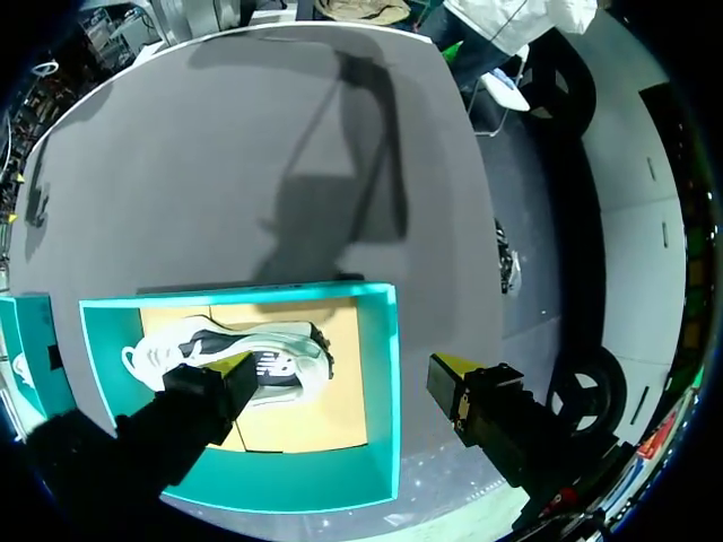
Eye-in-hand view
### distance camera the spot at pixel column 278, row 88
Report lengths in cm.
Close to 32.4 centimeters.

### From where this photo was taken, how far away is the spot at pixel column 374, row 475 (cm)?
The depth is 25.1 centimeters.

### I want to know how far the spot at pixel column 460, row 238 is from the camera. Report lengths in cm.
I'd say 38.0 centimeters.

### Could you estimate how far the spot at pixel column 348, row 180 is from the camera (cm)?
It's roughly 34.4 centimeters from the lens.

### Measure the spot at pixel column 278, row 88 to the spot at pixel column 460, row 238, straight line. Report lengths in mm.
Around 424 millimeters, point to point.

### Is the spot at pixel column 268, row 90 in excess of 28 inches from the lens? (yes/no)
no

